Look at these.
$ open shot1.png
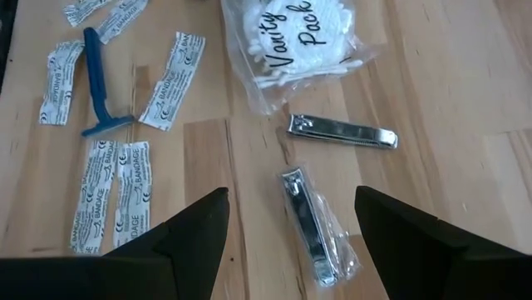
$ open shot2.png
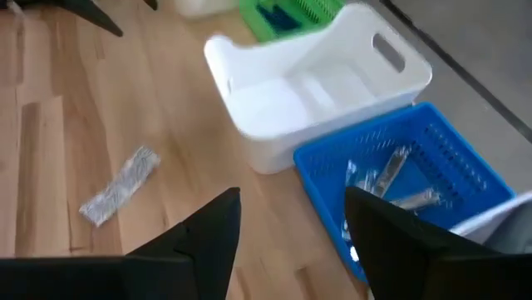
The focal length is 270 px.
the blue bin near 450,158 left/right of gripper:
right
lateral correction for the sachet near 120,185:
left
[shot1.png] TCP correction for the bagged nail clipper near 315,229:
right by 1.8 centimeters, down by 5.7 centimeters
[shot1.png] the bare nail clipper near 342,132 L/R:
right
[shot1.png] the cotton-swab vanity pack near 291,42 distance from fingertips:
12.7 centimeters
